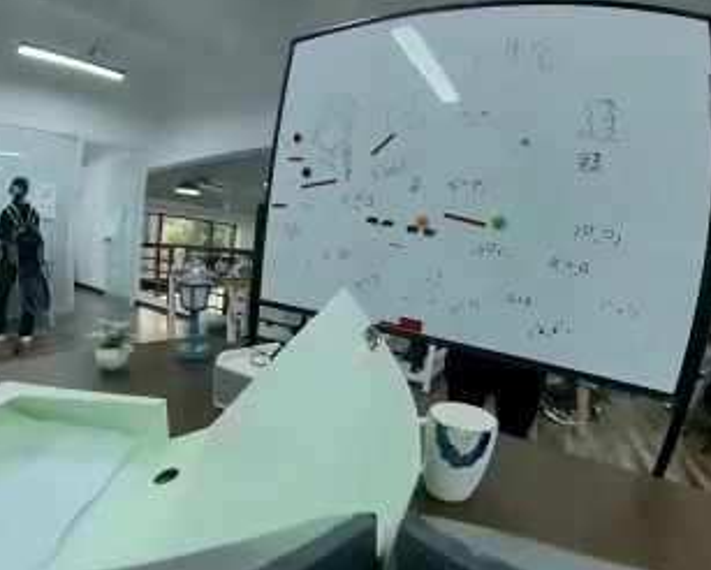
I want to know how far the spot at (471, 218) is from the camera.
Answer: 778 mm.
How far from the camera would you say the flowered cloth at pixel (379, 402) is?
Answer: Not in view.
